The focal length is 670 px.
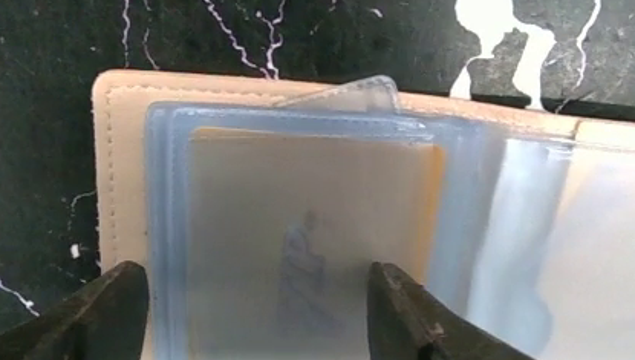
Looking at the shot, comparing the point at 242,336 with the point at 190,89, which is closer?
the point at 190,89

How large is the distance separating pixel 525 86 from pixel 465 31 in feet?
0.058

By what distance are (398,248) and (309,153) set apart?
30 mm

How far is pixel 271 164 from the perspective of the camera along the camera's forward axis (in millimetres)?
144

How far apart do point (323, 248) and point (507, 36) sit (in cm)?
6.0

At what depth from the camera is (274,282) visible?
15.5 cm

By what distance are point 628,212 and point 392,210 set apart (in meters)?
0.050

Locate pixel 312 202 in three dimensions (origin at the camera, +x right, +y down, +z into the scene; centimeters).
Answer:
(-0.1, 0.5, 14.7)

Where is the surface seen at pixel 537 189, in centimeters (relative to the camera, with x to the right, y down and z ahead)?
(4.6, 0.2, 14.3)

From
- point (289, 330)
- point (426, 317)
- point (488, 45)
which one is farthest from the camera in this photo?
point (289, 330)

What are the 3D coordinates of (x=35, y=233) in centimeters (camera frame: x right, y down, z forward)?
(-7.0, 1.3, 16.2)

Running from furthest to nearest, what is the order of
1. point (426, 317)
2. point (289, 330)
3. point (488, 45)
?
1. point (289, 330)
2. point (488, 45)
3. point (426, 317)

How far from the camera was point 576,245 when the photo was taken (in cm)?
14.7

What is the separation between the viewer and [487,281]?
152 millimetres

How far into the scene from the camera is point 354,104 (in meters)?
0.140

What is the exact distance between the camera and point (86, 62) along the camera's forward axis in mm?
144

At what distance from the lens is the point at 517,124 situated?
5.52 inches

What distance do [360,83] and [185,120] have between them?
3.8cm

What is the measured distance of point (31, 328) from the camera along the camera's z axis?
0.099 m

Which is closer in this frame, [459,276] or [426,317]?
[426,317]

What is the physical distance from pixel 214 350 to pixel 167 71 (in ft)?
0.228

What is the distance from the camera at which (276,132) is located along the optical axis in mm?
142
